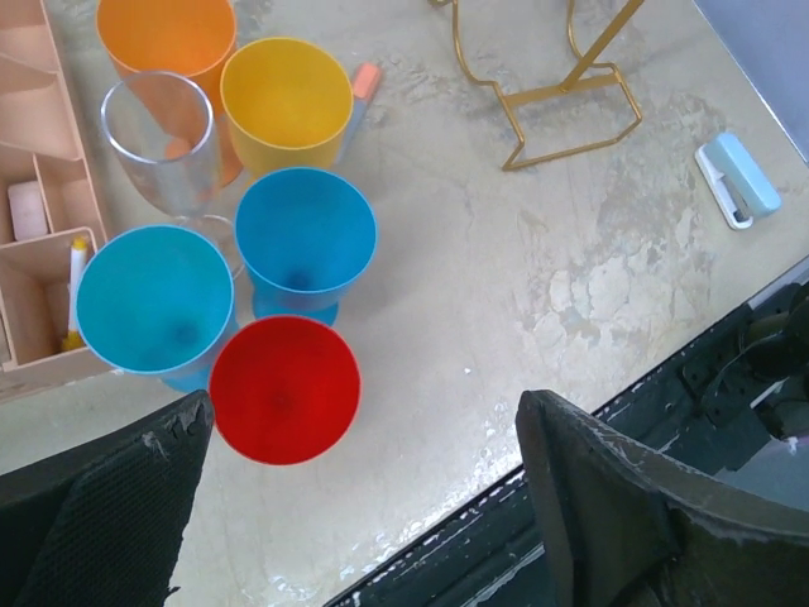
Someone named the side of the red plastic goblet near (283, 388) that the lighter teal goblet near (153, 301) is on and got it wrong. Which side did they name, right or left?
Right.

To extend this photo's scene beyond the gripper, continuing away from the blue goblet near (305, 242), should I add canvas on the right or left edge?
Right.

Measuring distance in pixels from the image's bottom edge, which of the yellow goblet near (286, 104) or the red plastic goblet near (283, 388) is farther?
The yellow goblet.

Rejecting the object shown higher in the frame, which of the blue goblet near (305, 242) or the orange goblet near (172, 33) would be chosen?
The blue goblet.

